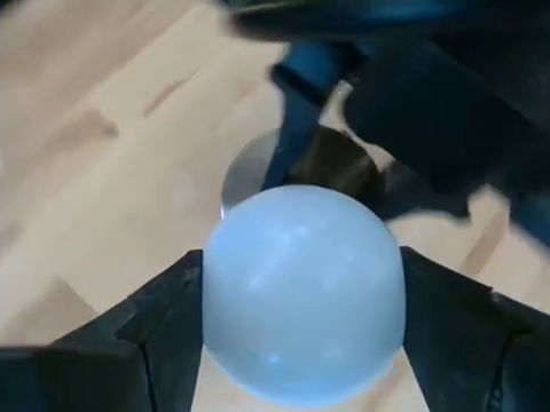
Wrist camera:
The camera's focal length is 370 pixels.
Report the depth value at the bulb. 8.7 centimetres
